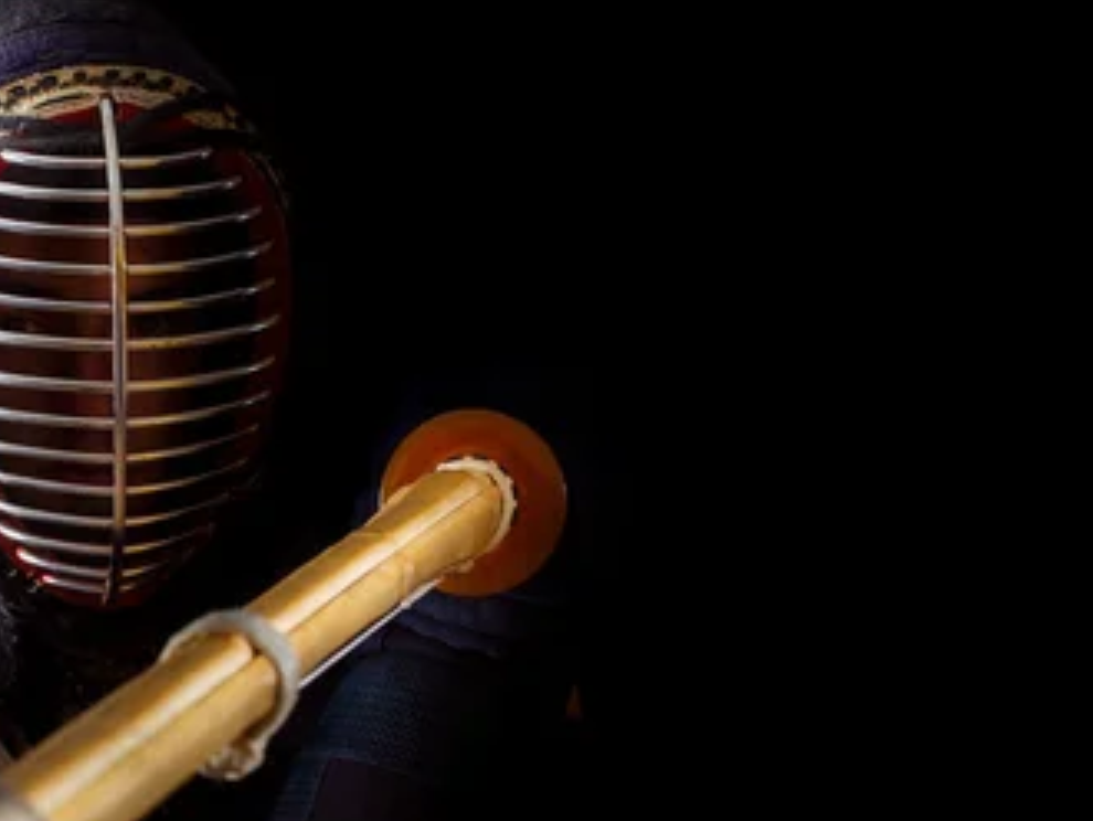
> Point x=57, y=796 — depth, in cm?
67.1 cm
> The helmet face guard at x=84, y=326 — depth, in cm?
101.9 cm
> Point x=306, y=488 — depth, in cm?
118.3 cm
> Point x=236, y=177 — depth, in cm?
105.3 cm
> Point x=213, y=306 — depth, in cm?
105.0 cm
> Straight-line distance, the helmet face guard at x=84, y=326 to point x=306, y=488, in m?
0.206 m
